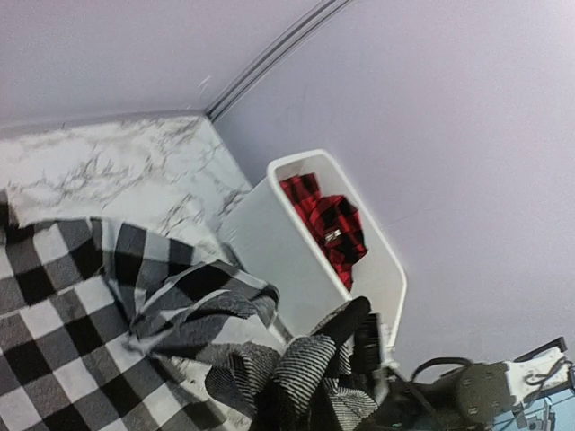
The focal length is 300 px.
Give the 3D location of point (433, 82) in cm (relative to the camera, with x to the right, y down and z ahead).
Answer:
(27.2, -27.0, 50.3)

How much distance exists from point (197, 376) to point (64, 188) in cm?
30.8

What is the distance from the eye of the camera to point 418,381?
2.271ft

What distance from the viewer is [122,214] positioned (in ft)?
1.282

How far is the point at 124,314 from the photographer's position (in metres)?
0.321

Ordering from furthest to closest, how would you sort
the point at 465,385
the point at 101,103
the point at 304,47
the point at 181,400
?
the point at 304,47 > the point at 101,103 > the point at 181,400 > the point at 465,385

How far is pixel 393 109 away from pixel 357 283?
0.387 m

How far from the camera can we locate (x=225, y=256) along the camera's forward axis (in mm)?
508

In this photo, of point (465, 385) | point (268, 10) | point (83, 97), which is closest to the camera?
point (465, 385)

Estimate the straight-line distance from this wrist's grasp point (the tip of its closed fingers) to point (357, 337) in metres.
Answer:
0.148

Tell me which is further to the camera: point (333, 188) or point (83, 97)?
point (333, 188)

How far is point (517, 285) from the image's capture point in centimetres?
53.0

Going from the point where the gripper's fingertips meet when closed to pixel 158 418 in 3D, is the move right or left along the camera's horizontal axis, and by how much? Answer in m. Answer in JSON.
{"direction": "left", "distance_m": 0.160}

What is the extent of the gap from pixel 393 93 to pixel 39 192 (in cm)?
62.1

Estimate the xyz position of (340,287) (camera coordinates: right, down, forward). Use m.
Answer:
(0.064, 0.091, 0.407)

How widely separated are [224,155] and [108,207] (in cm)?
31.5

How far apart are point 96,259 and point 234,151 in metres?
0.480

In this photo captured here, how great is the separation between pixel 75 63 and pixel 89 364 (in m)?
0.382

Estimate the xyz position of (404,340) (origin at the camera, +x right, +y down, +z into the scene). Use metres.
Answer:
(0.282, 0.301, 0.691)

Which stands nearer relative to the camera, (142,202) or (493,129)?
(142,202)

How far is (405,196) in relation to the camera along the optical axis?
23.49 inches

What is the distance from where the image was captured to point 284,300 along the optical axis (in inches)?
18.87

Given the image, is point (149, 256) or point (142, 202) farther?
point (142, 202)

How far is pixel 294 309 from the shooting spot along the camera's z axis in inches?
18.80

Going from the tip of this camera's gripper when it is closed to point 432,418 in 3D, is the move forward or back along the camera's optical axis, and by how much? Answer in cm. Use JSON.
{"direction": "forward", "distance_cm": 12.1}

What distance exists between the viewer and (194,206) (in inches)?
19.96

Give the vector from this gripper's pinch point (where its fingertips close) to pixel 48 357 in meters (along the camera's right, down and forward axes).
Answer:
(-0.260, 0.091, 0.132)
